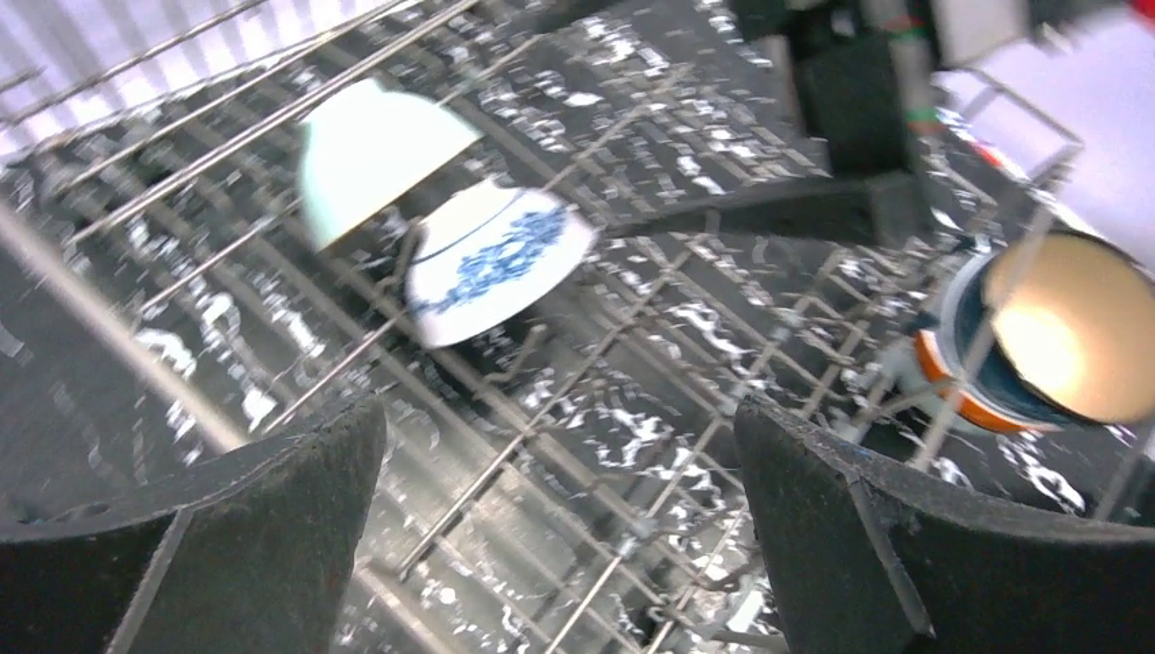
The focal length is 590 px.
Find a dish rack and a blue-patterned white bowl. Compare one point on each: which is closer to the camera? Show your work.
Dish rack: at (559, 541), depth ≈ 36.5 cm
Blue-patterned white bowl: at (507, 241), depth ≈ 29.7 cm
Compare the depths: 29.7 < 36.5
Answer: blue-patterned white bowl
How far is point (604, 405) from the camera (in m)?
0.409
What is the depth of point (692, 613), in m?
0.362
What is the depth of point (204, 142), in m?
0.434
